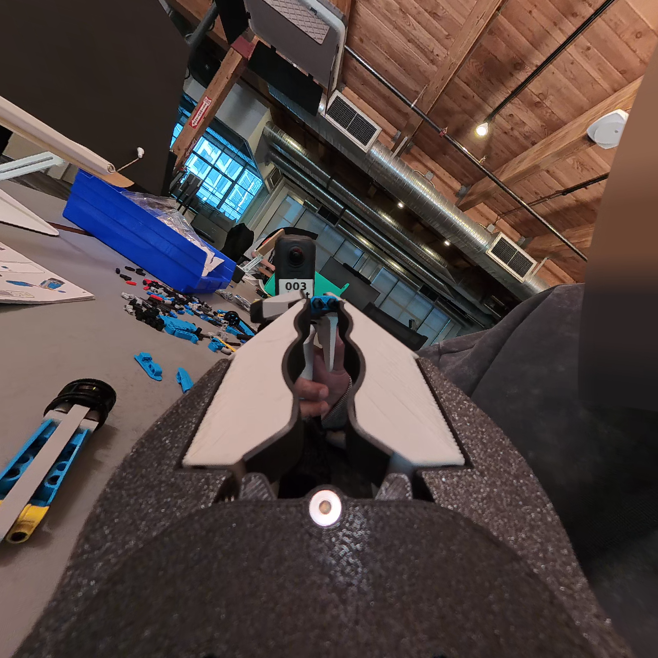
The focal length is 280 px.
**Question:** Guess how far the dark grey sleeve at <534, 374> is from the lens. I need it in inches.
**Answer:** 11.3 in

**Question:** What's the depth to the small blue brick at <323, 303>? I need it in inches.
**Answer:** 5.9 in

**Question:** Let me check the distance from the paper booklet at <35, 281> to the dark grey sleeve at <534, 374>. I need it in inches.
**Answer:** 20.9 in

